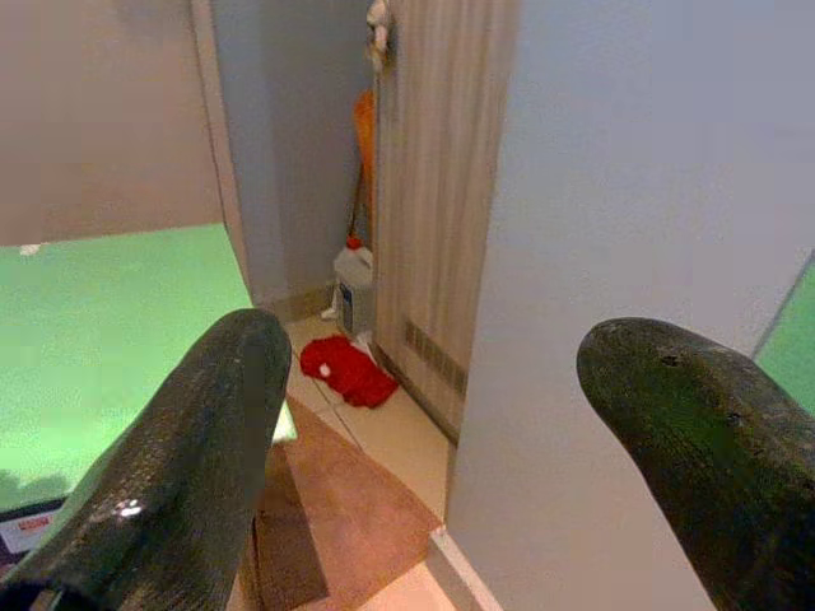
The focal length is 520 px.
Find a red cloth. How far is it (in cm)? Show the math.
Location: (363, 385)
Edges: (333, 389), (362, 353)
Size in pixels = √((362 − 333)² + (389 − 353)²) = 46 px
True size ≈ 11.0 cm
Distance = focal length × true size / size in pixels = 520 × 11.0 / 46 = 124.3 cm
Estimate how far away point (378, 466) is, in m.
1.019
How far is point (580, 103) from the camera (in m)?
0.412
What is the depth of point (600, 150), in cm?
40.6
